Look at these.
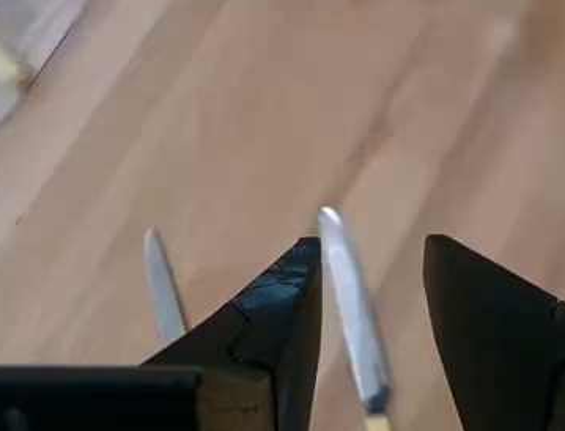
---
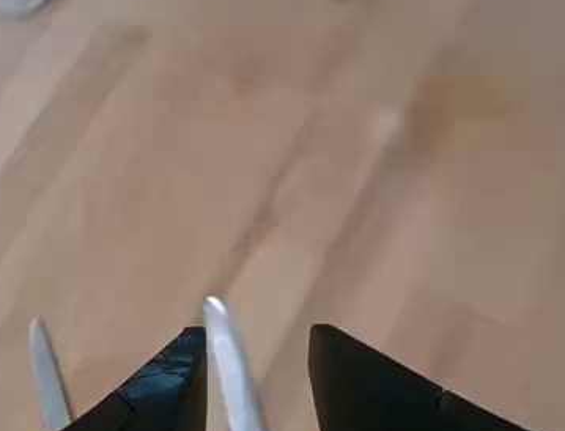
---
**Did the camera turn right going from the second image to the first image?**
no

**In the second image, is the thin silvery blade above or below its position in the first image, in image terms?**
below

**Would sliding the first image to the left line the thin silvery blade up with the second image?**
yes

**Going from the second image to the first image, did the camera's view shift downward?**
yes

